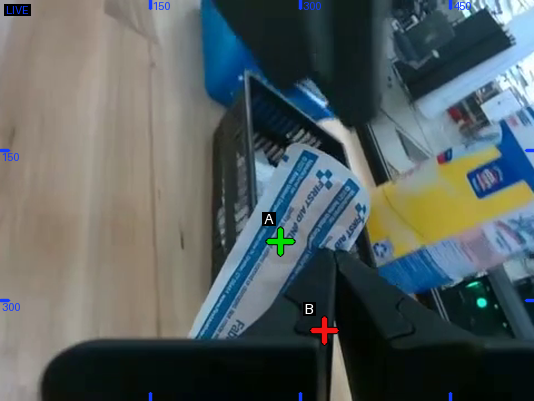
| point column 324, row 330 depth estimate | 6.0 cm. |
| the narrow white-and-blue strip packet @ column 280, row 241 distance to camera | 12.2 cm. |
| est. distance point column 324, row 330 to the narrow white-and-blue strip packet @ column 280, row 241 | 6.2 cm. |
